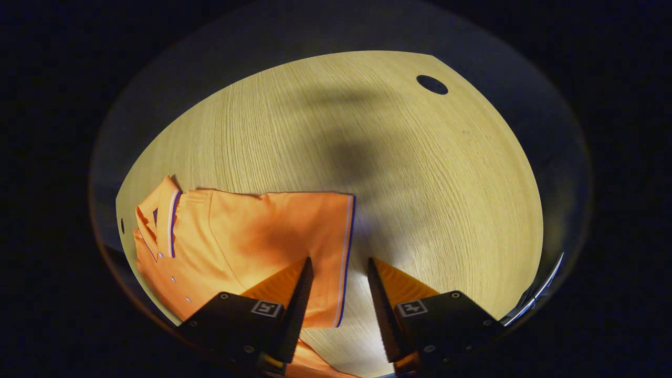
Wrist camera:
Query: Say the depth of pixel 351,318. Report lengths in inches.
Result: 4.9 in
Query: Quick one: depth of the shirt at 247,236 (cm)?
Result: 13.8 cm
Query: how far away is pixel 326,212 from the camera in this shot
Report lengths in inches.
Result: 5.6 in
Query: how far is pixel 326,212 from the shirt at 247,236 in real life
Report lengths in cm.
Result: 8.1 cm
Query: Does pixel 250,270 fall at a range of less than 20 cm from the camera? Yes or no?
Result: yes
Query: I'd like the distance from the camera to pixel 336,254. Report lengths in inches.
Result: 5.4 in
